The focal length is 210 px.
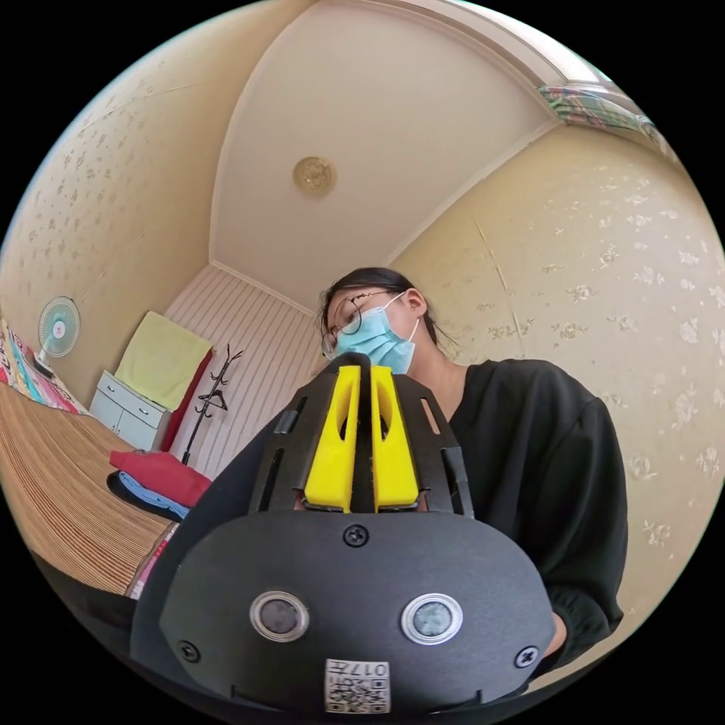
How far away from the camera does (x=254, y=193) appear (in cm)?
170.2

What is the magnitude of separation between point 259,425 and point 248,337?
1217mm

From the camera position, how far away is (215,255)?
8.343 ft

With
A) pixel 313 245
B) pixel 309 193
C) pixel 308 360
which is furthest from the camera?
pixel 308 360

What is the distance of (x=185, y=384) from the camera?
5.944 feet

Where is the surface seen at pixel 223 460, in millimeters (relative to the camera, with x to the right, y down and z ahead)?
(-1676, 1065, 2056)

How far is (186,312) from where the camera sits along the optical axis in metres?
2.266

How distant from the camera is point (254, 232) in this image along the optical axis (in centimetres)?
218.9

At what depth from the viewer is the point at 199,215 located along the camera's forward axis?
5.612 feet

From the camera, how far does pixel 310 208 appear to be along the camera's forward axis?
187.2 cm

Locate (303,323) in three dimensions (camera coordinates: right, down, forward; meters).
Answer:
(-1.009, -0.743, 3.326)

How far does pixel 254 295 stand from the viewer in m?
2.970

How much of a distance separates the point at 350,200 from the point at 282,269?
4.704 ft

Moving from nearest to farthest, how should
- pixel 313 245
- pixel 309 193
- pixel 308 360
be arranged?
1. pixel 309 193
2. pixel 313 245
3. pixel 308 360

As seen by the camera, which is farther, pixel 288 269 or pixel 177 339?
pixel 288 269

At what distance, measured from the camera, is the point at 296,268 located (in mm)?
2679

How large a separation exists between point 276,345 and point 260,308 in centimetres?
66.5

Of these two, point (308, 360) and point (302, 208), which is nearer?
point (302, 208)

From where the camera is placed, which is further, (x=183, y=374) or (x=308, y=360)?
(x=308, y=360)

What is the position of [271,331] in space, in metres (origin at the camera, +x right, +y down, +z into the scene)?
(-1.395, -0.570, 2.965)

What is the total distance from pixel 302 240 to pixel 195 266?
1.703 m

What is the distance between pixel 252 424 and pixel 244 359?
2.867 feet

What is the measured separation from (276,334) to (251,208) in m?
1.785
